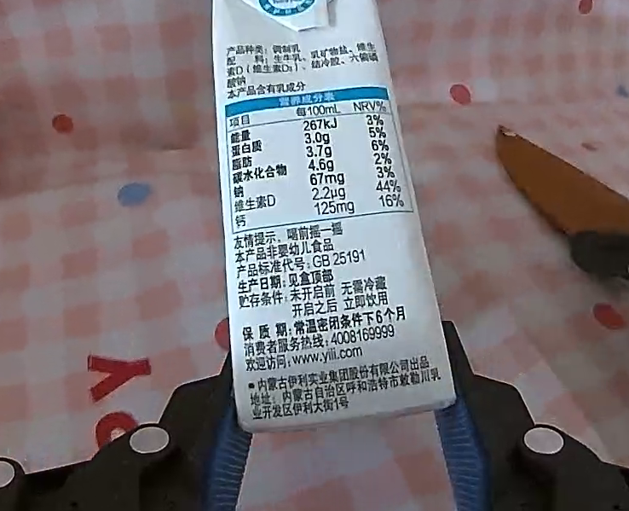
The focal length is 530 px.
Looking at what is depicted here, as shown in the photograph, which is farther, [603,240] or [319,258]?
[603,240]

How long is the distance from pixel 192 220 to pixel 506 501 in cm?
17.3

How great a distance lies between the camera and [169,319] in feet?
0.588

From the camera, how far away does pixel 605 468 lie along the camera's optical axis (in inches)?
2.64

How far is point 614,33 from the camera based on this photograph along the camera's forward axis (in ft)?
1.102

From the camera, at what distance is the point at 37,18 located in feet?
0.670

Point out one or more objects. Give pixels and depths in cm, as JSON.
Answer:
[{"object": "milk carton", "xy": [325, 192], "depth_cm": 9.7}]

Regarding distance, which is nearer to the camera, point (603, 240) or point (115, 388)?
point (115, 388)

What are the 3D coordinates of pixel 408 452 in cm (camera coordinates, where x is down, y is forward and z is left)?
(5.8, 14.4, -2.7)

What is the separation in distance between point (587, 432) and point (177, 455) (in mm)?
137

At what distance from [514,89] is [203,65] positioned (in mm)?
214

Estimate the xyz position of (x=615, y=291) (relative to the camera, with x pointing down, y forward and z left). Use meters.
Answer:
(0.018, 0.203, -0.131)

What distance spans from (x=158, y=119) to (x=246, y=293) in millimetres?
198

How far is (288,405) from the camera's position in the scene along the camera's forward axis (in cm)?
8.9

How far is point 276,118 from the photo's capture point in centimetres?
10.1

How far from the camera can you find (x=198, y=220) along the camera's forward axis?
213mm

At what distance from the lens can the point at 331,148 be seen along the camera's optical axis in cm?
9.9
